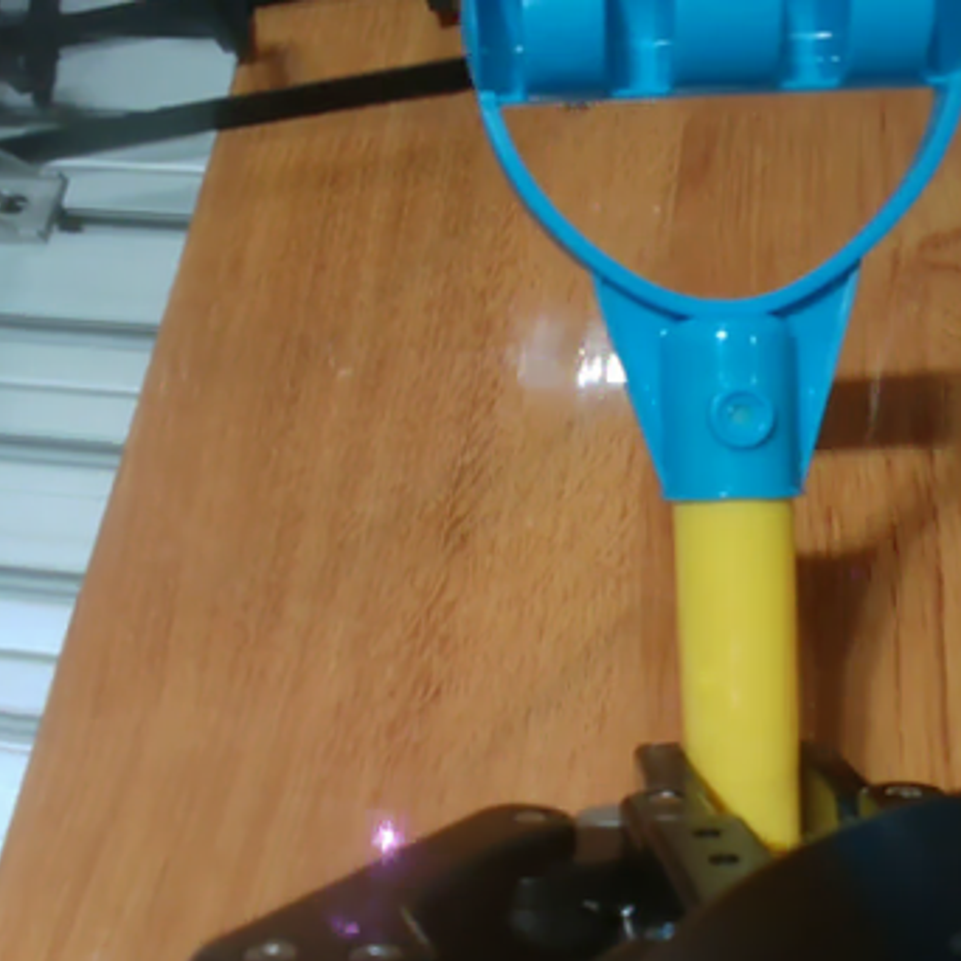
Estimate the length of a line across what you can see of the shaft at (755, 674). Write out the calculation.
Actual size ≈ 1.6 cm
Edges: (682, 678), (800, 673)
Apparent size = sqrt((800 - 682)^2 + (678 - 673)^2) = 118 px
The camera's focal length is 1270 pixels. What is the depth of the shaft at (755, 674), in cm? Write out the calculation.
Distance = focal length * actual size / apparent size = 1270 * 1.6 / 118 = 17.2 cm
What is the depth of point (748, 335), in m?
0.166
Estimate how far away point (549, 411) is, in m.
0.389
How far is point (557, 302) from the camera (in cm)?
40.5
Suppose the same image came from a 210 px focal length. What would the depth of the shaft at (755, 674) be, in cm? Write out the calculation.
Distance = focal length * actual size / apparent size = 210 * 1.6 / 118 = 2.8 cm
